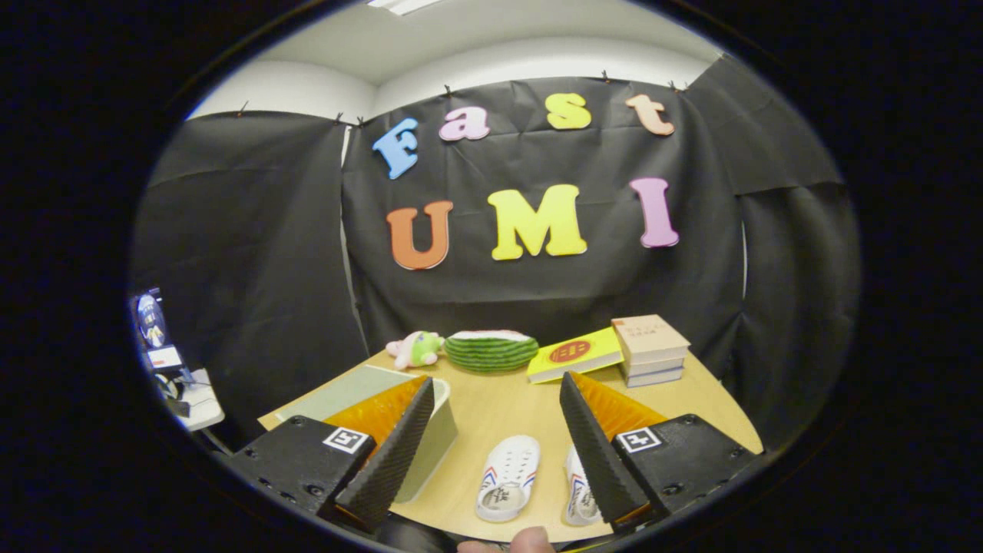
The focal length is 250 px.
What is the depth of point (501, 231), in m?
0.991
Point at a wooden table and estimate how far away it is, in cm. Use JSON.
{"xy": [507, 406], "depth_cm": 55.9}
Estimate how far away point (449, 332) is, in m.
1.095
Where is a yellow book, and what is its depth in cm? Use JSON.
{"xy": [574, 355], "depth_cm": 66.3}
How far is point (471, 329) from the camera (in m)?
1.064
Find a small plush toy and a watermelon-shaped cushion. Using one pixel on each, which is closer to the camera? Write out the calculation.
Small plush toy: pixel (415, 349), depth ≈ 79.4 cm
Watermelon-shaped cushion: pixel (491, 351), depth ≈ 71.5 cm
Depths: 71.5 < 79.4
Closer to the camera: watermelon-shaped cushion
